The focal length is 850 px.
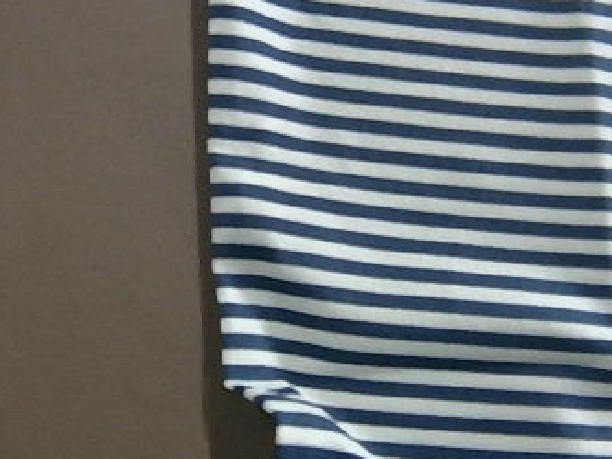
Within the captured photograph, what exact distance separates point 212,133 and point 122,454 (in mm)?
68

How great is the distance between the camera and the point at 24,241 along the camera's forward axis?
6.71 inches

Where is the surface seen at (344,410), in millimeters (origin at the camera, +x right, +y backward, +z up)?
(8, -174, -37)

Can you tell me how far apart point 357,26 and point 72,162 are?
2.67 inches

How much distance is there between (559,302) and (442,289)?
0.025 m

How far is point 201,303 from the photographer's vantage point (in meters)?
0.174

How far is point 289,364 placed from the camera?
6.85 inches

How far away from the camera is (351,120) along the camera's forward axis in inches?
7.27

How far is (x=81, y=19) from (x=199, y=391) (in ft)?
0.270

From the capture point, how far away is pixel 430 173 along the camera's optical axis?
7.29 inches

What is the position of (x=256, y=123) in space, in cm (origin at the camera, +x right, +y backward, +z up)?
(-1.0, -18.0, 2.2)

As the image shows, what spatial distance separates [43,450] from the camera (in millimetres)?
165

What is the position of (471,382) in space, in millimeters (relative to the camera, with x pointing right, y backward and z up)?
(34, -179, -32)

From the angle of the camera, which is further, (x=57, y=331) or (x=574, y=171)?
(x=574, y=171)

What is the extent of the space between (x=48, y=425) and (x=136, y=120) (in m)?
0.065

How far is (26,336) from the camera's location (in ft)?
0.551

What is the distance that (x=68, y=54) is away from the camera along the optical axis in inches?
6.98

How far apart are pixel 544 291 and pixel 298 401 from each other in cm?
5.7

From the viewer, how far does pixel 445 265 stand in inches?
7.18
